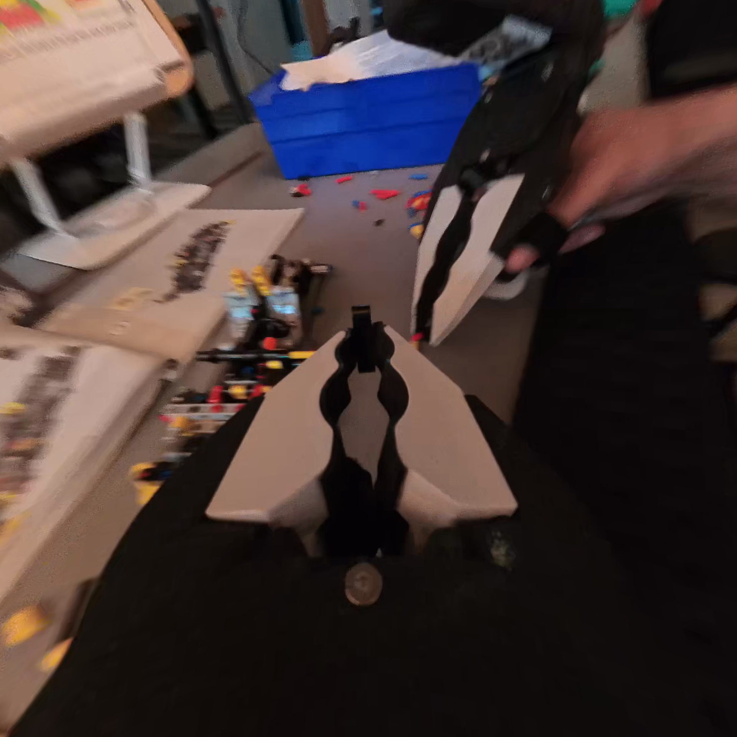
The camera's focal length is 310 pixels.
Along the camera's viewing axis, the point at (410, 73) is 35 centimetres out.
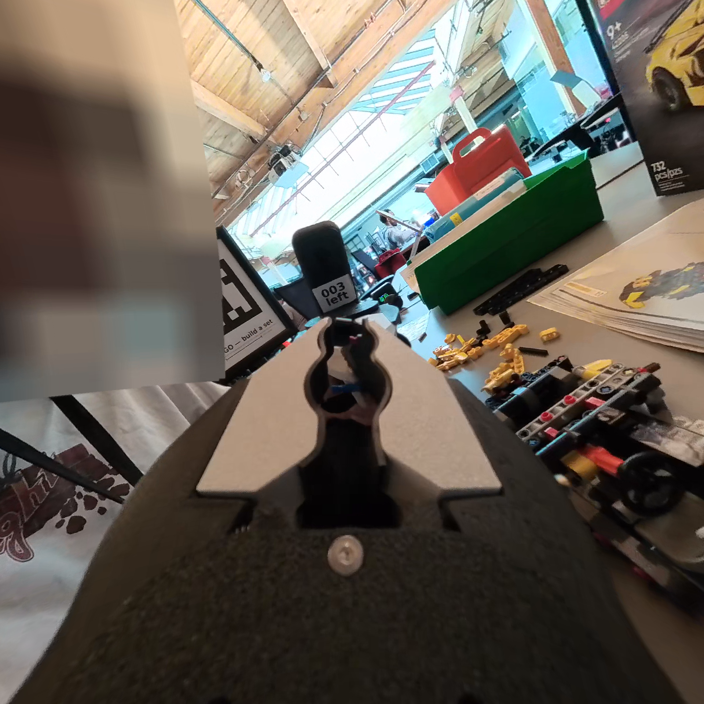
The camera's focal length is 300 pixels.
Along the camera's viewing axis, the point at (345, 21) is 372 centimetres out.
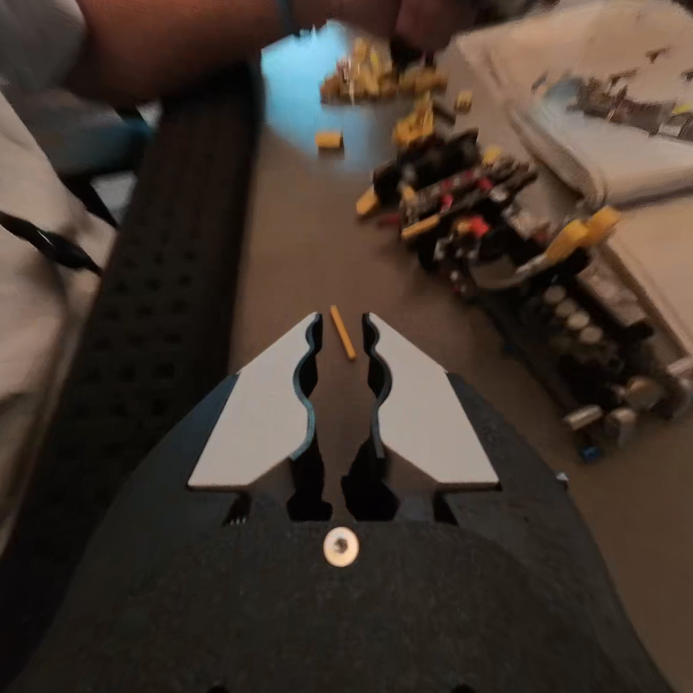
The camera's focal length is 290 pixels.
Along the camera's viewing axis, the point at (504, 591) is 4 centimetres out.
